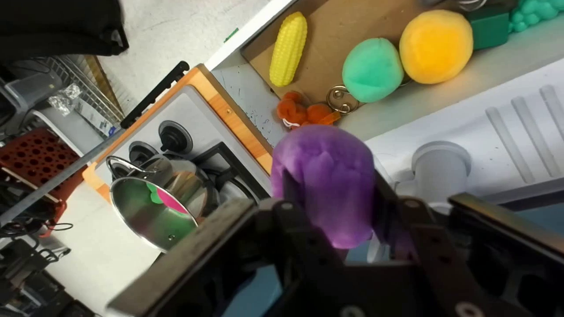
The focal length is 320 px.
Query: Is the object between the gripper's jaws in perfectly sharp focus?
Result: No, it looks somewhat soft and blurry.
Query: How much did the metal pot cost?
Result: The photo can't tell.
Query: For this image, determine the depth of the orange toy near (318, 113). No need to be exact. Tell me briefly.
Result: The orange toy near (318, 113) sits about 428 millimetres away.
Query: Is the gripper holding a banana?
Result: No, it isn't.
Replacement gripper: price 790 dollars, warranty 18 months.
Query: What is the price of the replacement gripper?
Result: The replacement gripper costs 790 dollars.
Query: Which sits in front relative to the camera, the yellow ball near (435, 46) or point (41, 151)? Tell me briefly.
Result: The yellow ball near (435, 46) is closer.
